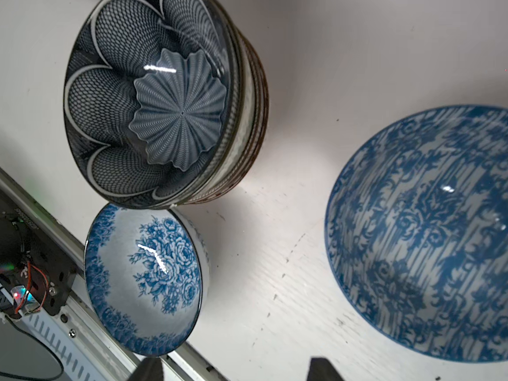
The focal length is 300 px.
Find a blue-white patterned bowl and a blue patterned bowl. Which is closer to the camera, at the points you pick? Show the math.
Blue-white patterned bowl: pixel (475, 219), depth ≈ 17.7 cm
Blue patterned bowl: pixel (162, 99), depth ≈ 20.2 cm
Compare the depths: 17.7 < 20.2
Closer: blue-white patterned bowl
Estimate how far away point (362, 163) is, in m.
0.166
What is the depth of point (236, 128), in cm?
14.3
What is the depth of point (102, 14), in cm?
17.2
